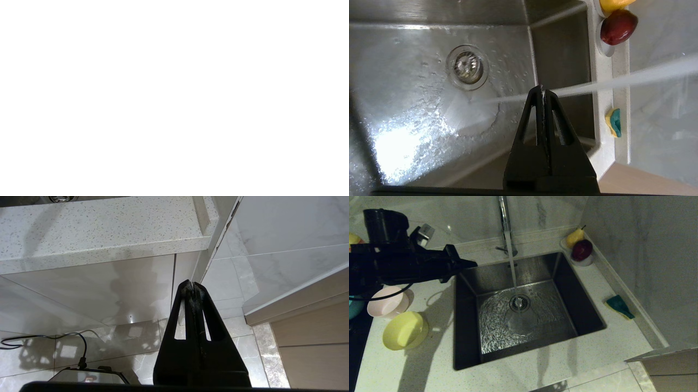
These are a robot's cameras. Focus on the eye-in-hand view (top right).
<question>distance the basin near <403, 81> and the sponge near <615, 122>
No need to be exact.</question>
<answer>roughly 572 millimetres</answer>
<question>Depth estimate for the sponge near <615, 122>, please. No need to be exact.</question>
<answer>roughly 547 millimetres</answer>
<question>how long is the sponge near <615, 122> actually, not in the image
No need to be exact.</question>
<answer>roughly 92 millimetres</answer>
